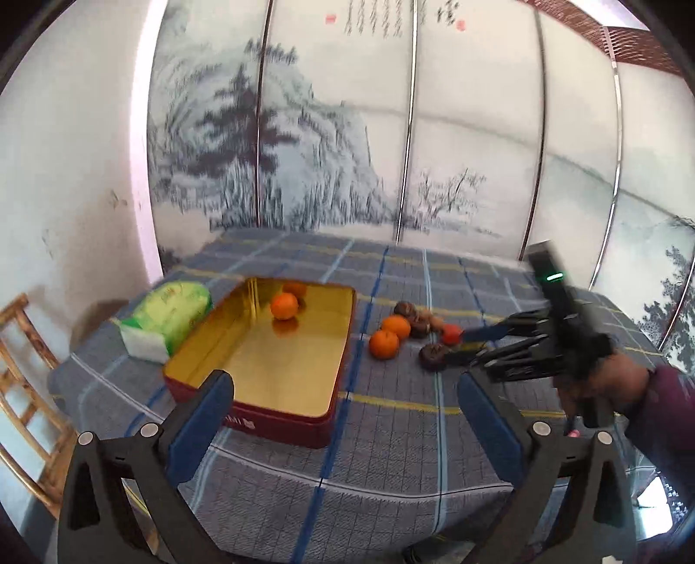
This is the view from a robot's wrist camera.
1. Estimate depth: the painted screen seen at column 391, row 152. Measure in centimeters. A rough figure will do.
78
2. What depth would a depth sensor at the camera report for point column 299, row 410 (centimeters)? A rough figure will do.
26
3. how much behind point column 208, row 400 is point column 305, row 110
Measure in centimeters. A rough figure will do.
62
4. Let me know the depth of the green tissue pack seen at column 174, row 317. Measure in centimeters. A rough figure will do.
29
5. Is the red toffee tin seen at column 278, row 423 nearer the camera than point column 274, row 90 is?
yes
6. From the camera's point of view, how much farther is point column 292, row 217 than point column 431, row 148 (centimeters)? A rough figure will do.
13
7. camera to point column 371, row 470 distance pls
Measure in centimeters. A rough figure will do.
20
